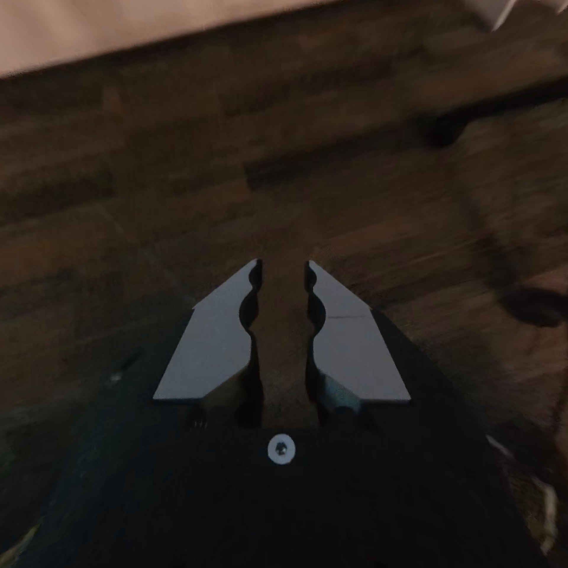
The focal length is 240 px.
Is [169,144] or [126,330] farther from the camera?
[169,144]

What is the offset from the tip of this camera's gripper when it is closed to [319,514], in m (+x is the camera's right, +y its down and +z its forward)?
(0.006, 0.054, -0.112)

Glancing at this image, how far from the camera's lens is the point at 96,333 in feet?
2.409

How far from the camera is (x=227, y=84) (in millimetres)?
1082

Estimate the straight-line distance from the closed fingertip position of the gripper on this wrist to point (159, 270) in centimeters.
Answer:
76.5

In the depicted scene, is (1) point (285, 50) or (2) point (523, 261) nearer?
(2) point (523, 261)

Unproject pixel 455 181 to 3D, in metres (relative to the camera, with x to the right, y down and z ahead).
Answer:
(0.627, -0.375, 0.871)

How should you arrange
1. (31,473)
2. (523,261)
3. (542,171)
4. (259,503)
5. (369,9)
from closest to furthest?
(259,503), (31,473), (523,261), (542,171), (369,9)

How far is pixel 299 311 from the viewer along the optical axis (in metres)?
0.734

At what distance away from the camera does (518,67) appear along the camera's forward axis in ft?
3.465

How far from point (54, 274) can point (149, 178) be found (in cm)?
46.9

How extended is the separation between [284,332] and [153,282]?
458mm

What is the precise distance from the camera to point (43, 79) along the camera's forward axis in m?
1.134

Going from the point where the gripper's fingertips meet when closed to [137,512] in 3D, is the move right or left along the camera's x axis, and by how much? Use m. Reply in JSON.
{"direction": "left", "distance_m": 0.025}

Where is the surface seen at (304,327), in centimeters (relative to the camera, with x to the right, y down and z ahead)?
(6.2, 13.1, 71.7)

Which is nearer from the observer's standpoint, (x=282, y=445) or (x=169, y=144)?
(x=282, y=445)

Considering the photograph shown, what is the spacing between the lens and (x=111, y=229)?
854 mm

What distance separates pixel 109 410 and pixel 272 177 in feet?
3.115

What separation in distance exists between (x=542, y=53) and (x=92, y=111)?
80.21 inches

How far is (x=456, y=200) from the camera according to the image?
844 mm

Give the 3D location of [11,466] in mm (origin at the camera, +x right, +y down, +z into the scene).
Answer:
(-719, 480, 629)

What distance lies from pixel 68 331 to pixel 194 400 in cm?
94.1

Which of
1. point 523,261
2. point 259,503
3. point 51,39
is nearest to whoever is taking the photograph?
point 259,503

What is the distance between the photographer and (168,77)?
1.111 metres

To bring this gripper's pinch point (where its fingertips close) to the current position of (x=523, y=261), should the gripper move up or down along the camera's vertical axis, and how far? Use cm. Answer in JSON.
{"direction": "up", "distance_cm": 6.0}

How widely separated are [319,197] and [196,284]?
0.529 m

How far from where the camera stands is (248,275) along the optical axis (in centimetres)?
11.7
